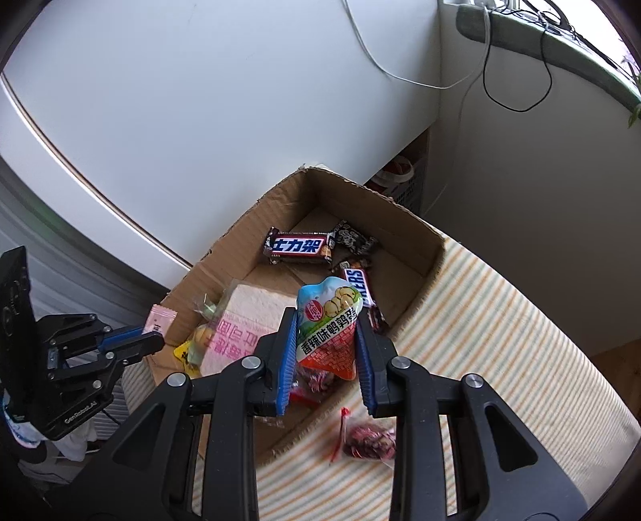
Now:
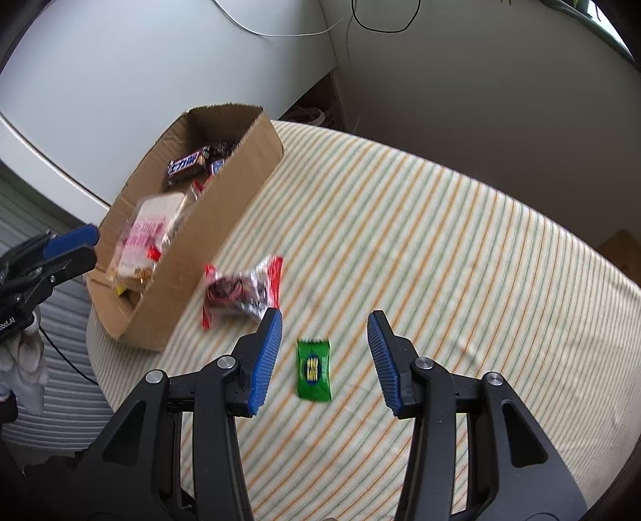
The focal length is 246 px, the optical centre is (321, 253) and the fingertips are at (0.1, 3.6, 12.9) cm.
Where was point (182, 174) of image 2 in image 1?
[293, 258]
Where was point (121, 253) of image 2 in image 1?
[203, 356]
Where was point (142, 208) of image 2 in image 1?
[234, 296]
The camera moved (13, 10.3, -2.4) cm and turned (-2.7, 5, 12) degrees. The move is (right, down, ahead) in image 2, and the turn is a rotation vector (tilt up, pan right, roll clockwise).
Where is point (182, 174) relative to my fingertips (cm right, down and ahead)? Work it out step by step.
In image 1: (293, 258)
Lens distortion: too large to triangulate
Estimated depth ≈ 27.0 cm
Right of the camera ≈ -18.0 cm
Down from the camera ≈ -10.3 cm
Offset = (right, down, depth) - fingertips = (-18.0, -10.3, 27.0) - (0.1, 3.6, 12.9) = (-18.1, -13.9, 14.1) cm
Would closing now pinch that exact spot? no
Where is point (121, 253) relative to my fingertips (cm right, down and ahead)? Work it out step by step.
In image 1: (203, 356)
Lens distortion: too large to triangulate
Estimated depth ≈ 21.6 cm
Right of the camera ≈ -23.2 cm
Down from the camera ≈ 0.0 cm
Offset = (right, down, depth) - fingertips = (-23.2, 0.0, 21.6) - (0.1, 3.6, 12.9) = (-23.3, -3.6, 8.7) cm
Would closing now pinch that exact spot? no
